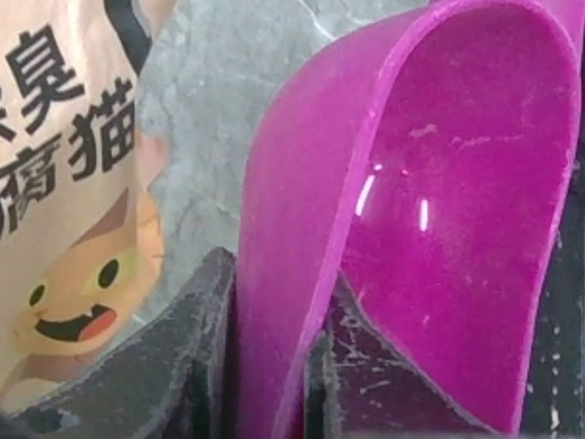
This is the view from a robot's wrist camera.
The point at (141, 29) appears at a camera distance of 25.2 cm.
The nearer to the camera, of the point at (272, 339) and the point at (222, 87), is the point at (272, 339).
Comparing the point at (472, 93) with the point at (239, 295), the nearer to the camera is the point at (239, 295).
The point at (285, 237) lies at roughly 11.3 cm from the camera.
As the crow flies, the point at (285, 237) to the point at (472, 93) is 5.4 cm.
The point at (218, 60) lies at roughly 48.0 cm from the camera.
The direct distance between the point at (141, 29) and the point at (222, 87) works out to 22.2 cm.
